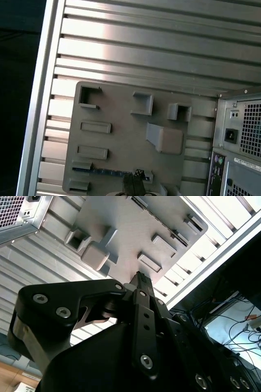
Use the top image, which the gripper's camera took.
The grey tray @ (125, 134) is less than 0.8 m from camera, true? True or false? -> True.
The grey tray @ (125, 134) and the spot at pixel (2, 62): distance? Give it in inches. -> 45.2 in.
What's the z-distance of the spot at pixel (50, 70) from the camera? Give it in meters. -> 0.364 m.
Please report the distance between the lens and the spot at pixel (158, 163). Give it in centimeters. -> 35.8 cm.
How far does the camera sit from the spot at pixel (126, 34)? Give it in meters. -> 0.380 m.
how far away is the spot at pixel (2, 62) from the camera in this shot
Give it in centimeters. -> 114.7 cm.
